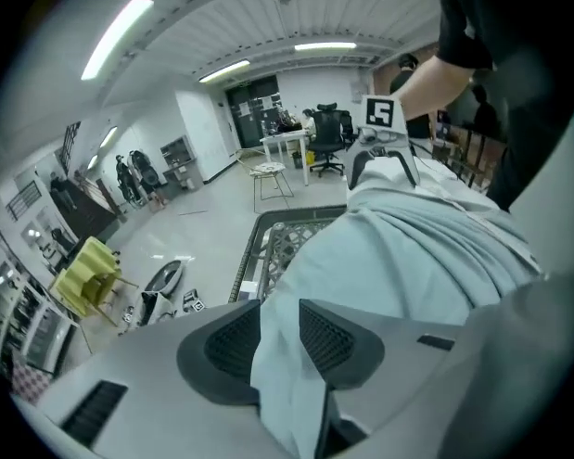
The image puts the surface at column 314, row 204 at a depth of 1.7 metres.
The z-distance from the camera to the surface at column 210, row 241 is 1.4 metres.
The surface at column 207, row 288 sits 1.0 metres from the camera.
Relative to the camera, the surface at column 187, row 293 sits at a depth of 0.8 metres.
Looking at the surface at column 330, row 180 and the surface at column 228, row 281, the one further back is the surface at column 330, row 180.
